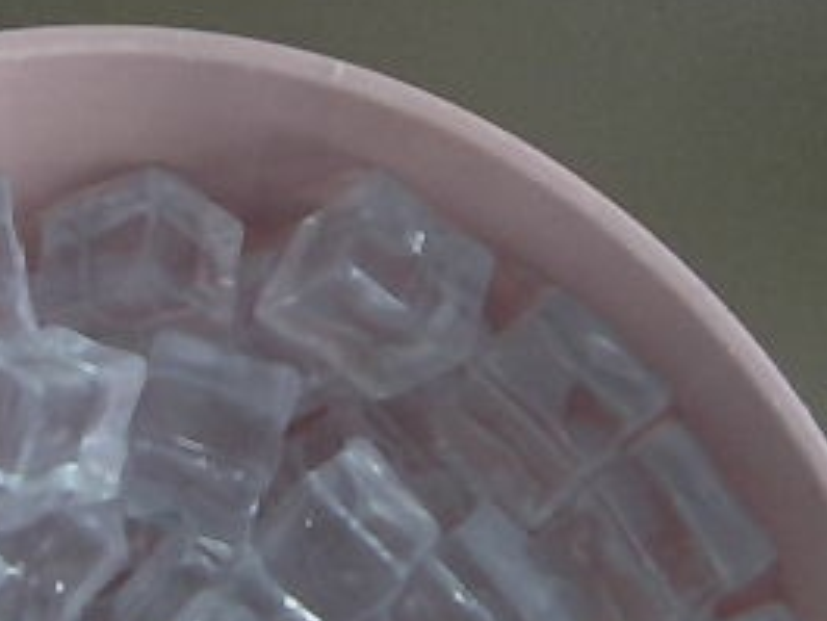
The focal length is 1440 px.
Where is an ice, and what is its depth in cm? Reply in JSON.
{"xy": [379, 291], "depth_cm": 20.0}
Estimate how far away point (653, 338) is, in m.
0.188
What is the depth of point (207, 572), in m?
0.203
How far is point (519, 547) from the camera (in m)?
0.199
